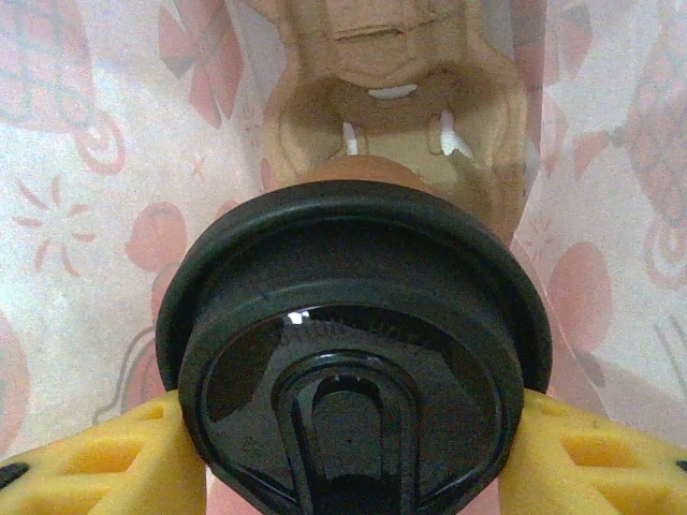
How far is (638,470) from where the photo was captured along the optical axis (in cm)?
6.1

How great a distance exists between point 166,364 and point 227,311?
3.5 cm

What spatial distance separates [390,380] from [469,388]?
1.5 cm

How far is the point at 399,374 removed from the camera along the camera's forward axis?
74mm

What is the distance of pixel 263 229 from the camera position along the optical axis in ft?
0.26

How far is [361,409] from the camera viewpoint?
0.08m

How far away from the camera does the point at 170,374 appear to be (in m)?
0.10

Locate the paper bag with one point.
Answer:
[87,161]

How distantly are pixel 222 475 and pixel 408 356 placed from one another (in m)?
0.05

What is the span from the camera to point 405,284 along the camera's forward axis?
6.7cm

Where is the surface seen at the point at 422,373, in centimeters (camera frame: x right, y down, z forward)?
(1.4, 2.1, 7.4)

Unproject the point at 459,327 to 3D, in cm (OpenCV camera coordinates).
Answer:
(1.9, 1.2, 7.0)

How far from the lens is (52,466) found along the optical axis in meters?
0.07

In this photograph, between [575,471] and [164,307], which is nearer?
[575,471]

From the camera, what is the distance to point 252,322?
7.0 centimetres

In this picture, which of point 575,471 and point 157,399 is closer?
point 575,471

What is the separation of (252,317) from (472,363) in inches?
1.52
